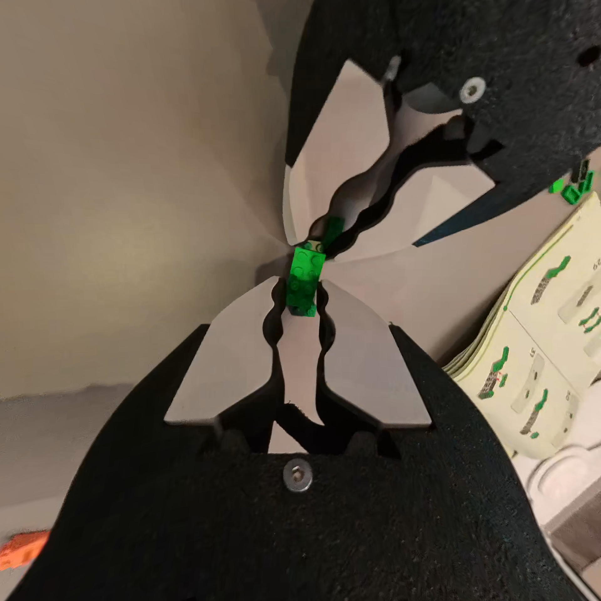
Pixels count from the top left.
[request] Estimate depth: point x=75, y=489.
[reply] 0.050 meters
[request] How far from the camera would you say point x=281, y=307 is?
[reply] 0.119 meters
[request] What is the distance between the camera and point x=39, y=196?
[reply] 0.128 meters
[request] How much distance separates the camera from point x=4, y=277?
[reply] 0.136 meters
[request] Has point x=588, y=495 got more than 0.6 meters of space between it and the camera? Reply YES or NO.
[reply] NO
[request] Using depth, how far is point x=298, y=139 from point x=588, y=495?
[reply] 0.568 meters
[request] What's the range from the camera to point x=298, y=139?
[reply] 0.095 meters
